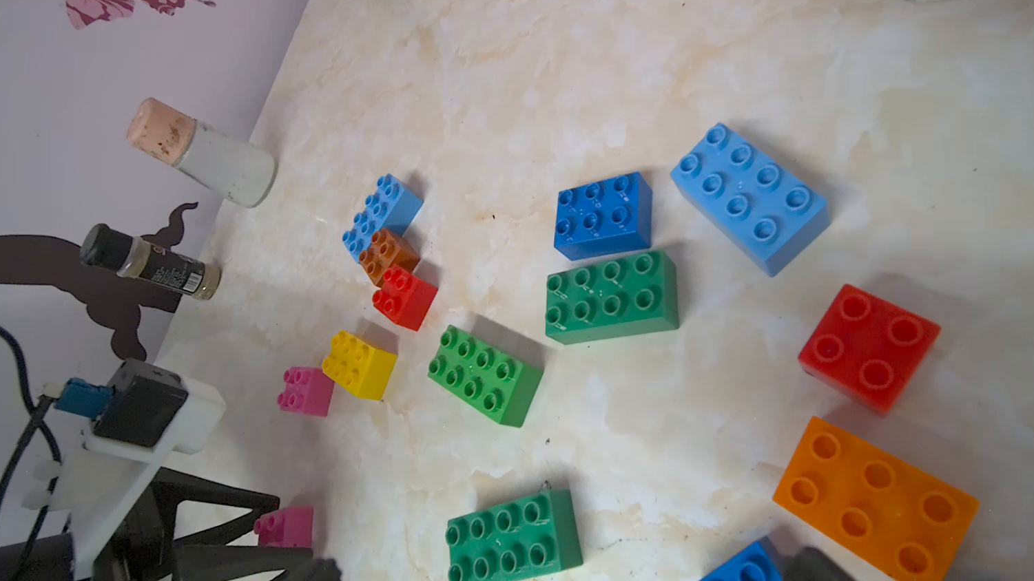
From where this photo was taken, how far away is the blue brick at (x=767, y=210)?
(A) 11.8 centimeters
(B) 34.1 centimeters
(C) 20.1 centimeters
C
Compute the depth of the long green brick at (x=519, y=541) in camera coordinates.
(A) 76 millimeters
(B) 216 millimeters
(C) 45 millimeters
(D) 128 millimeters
B
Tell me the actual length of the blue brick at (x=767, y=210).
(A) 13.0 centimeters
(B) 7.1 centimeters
B
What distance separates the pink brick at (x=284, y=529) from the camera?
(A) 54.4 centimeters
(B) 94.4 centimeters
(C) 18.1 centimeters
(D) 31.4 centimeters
D
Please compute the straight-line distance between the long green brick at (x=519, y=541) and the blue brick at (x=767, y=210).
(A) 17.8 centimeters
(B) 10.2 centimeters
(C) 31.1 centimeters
A
